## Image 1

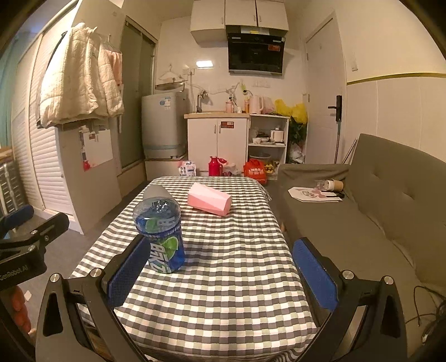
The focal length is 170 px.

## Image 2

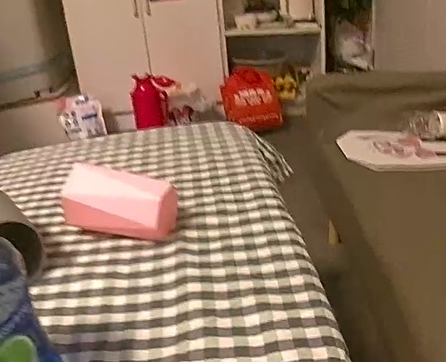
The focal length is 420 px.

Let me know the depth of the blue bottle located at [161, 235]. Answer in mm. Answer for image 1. 214
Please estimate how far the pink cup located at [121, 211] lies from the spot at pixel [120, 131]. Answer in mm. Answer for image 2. 1747
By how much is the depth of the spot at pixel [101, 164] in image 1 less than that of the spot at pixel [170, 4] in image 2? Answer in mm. 567
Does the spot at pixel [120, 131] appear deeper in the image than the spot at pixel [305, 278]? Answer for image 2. yep
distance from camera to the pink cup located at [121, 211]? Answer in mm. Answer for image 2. 356
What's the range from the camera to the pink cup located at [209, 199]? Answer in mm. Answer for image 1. 396
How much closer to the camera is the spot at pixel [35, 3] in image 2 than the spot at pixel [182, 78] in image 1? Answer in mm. 393
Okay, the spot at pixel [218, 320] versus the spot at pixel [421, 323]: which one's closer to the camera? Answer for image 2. spot at pixel [218, 320]
